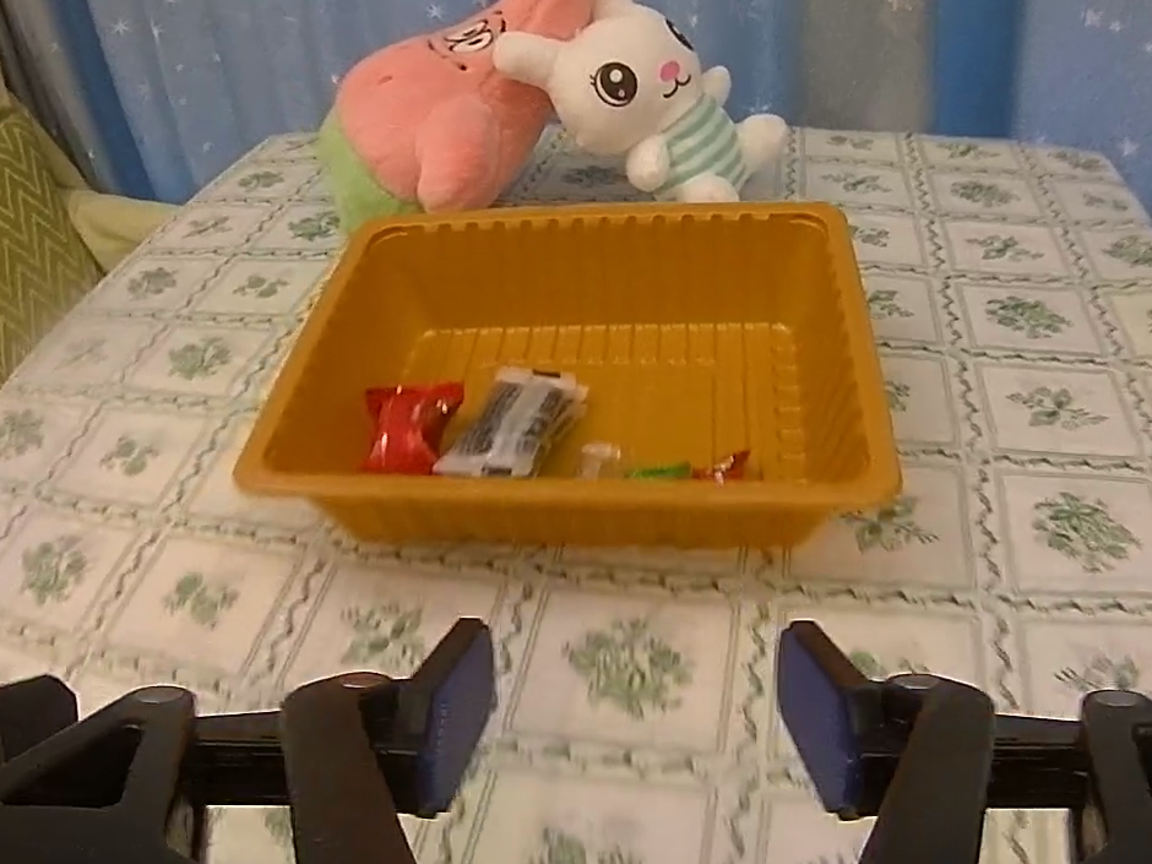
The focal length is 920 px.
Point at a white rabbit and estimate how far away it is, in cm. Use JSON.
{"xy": [626, 85], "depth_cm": 55.0}
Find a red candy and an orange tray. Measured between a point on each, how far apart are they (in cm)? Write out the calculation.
Red candy: pixel (408, 417), depth ≈ 42.5 cm
Orange tray: pixel (715, 329), depth ≈ 50.6 cm
Difference in the image plane ≈ 15.9 cm
Depth difference = 50.6 - 42.5 = 8.1 cm
Distance = √(difference in the image plane² + depth difference²) = √(15.9² + 8.1²) = 17.8 cm
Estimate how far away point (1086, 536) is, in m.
0.381
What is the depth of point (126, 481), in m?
0.449
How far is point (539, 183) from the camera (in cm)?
68.5
